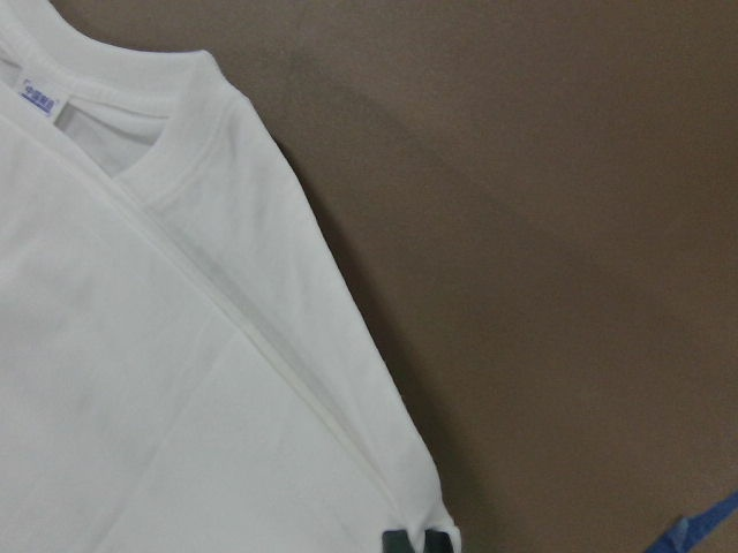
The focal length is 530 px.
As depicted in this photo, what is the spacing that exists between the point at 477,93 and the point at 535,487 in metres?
0.155

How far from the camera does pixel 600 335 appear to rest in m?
0.201

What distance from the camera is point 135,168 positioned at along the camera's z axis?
24.2 cm

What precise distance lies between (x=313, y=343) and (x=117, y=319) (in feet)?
0.323

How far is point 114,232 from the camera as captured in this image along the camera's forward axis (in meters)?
0.240

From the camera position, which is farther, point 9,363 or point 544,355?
point 9,363

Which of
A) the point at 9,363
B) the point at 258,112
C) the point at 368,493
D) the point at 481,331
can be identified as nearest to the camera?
the point at 368,493

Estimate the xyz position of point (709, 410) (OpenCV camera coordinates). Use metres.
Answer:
(0.123, 0.049, 0.193)

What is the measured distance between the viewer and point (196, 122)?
0.234 meters

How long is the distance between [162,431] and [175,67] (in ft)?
0.532

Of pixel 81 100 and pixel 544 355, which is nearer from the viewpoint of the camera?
pixel 544 355

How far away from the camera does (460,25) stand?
0.703 ft

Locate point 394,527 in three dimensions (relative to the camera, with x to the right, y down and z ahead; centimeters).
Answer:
(0.8, 7.8, 16.5)

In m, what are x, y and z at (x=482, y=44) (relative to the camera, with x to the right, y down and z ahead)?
(0.045, -0.092, 0.212)

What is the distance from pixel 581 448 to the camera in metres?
0.201

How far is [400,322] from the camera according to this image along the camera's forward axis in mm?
216

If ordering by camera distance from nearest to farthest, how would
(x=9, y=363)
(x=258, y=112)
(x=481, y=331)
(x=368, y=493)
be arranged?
(x=368, y=493) → (x=481, y=331) → (x=258, y=112) → (x=9, y=363)

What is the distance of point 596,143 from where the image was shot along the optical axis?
203 mm

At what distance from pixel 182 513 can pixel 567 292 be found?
188 mm

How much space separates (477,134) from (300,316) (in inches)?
3.98

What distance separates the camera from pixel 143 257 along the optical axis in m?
0.237

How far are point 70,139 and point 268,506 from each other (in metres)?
0.188

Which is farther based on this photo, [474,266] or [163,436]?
[163,436]
